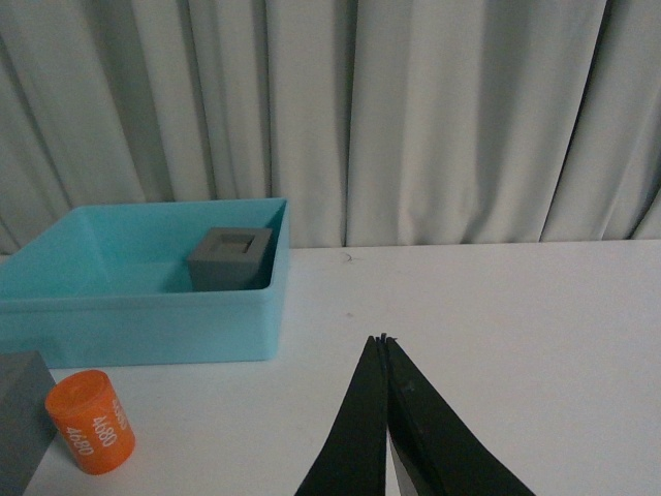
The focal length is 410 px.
Query: what depth is point (343, 406) at
1) 26.1 cm
2) 13.9 cm
3) 49.1 cm
4) 7.4 cm
Result: 4
Query: what depth is the cylinder at pixel (91, 423) at
1) 18.8 cm
2) 32.7 cm
Result: 2
Query: What distance separates point (216, 368) from the cylinder at pixel (91, 423)?
1) 2.7 cm
2) 4.8 cm
3) 15.2 cm
4) 8.6 cm
Result: 3
Query: Along the viewing direction, how far away is point (295, 82)?
1) 53.6 cm
2) 13.1 cm
3) 108.4 cm
4) 26.5 cm
Result: 1
Query: Camera distance of point (569, 197)?
1) 64.5 cm
2) 105.8 cm
Result: 1
Query: How far is point (539, 196) from me, looking through this camera?
1) 136.1 cm
2) 64.3 cm
Result: 2
